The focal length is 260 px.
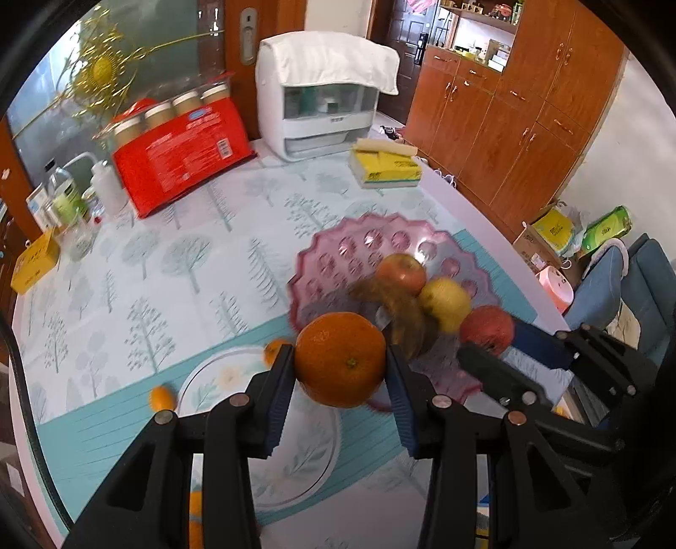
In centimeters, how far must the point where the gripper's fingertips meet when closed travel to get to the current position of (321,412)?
18.7

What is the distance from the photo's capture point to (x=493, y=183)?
1.53 metres

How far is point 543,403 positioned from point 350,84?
1.990ft

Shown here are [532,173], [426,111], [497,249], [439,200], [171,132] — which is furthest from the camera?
[426,111]

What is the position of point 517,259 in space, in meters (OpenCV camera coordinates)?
(0.388, -0.057, 0.456)

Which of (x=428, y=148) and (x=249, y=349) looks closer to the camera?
(x=249, y=349)

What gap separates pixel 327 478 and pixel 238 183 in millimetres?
532

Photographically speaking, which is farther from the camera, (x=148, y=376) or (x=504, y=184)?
(x=504, y=184)

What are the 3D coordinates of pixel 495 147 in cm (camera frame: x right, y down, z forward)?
(111.0, -96.8, 136.7)

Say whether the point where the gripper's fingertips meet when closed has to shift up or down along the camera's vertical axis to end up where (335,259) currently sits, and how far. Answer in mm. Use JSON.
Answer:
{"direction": "up", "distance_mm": 71}

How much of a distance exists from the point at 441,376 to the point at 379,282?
0.14m

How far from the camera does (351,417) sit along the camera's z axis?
27.9cm

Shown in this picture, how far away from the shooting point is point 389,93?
0.46 metres

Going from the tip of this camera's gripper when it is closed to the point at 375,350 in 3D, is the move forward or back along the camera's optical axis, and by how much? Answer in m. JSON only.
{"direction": "back", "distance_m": 0.018}

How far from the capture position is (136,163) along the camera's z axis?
332mm

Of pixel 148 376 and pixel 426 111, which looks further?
pixel 426 111

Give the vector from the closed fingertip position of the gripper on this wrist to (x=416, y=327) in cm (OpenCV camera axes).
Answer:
(8.3, 0.7, 12.5)

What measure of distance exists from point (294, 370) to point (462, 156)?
6.930 feet

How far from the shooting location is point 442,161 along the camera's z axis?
184.3cm

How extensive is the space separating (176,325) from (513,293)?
56.2cm

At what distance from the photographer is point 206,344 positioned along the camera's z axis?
305 millimetres

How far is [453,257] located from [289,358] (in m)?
0.33

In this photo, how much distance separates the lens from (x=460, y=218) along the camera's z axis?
49.9cm

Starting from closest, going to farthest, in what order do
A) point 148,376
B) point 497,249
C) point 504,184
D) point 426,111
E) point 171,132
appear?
point 148,376
point 171,132
point 497,249
point 504,184
point 426,111

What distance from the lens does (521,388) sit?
0.296 ft

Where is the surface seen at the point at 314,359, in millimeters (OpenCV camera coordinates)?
(-9, 31, 106)

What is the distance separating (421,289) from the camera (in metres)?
0.33
